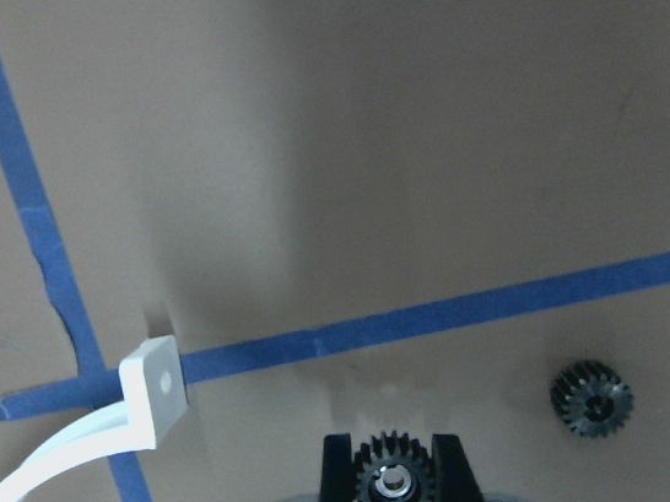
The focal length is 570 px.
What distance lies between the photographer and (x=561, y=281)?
165mm

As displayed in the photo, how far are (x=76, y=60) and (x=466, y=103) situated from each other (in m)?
0.104

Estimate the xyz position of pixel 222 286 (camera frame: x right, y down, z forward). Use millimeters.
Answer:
(-33, 10, 167)

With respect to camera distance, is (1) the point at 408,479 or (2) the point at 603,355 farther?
(2) the point at 603,355

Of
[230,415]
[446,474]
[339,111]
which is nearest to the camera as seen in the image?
[446,474]

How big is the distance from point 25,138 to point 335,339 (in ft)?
0.339

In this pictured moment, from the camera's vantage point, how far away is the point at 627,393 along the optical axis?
0.170 m

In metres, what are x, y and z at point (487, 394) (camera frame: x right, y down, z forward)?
(0.047, 0.044, 0.173)

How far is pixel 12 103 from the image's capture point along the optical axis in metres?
0.156

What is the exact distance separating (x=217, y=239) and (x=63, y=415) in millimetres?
75

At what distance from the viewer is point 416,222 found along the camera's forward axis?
0.529 ft

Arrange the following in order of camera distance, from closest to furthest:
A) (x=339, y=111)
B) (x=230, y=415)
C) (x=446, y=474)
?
(x=446, y=474)
(x=339, y=111)
(x=230, y=415)

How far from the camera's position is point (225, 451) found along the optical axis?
0.582ft

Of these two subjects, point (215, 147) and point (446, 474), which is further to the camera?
point (215, 147)

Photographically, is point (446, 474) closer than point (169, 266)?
Yes

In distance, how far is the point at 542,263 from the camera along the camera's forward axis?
0.164 meters

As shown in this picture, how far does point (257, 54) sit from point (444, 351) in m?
0.100

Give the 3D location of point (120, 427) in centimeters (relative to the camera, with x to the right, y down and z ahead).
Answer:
(-5.9, 4.9, 15.7)

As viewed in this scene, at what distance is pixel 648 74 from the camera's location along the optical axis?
0.152m

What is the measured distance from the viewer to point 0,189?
162 millimetres

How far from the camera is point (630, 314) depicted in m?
0.167

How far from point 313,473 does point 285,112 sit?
0.111 meters

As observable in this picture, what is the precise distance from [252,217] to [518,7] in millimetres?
91
